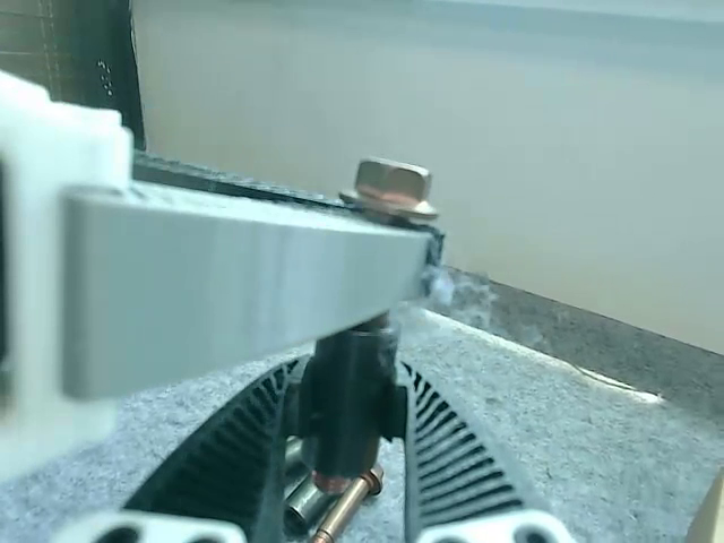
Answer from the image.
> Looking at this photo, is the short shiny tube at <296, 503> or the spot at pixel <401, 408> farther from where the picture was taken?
the short shiny tube at <296, 503>
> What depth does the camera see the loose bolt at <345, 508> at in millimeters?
249 mm
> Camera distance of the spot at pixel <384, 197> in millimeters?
104 mm
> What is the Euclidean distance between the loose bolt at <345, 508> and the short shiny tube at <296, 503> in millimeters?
24 mm
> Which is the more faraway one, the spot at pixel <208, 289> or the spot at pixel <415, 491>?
the spot at pixel <415, 491>
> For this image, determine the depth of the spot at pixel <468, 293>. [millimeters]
482 mm
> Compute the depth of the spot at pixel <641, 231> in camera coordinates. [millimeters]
427 mm
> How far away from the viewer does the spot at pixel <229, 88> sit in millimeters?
620 mm
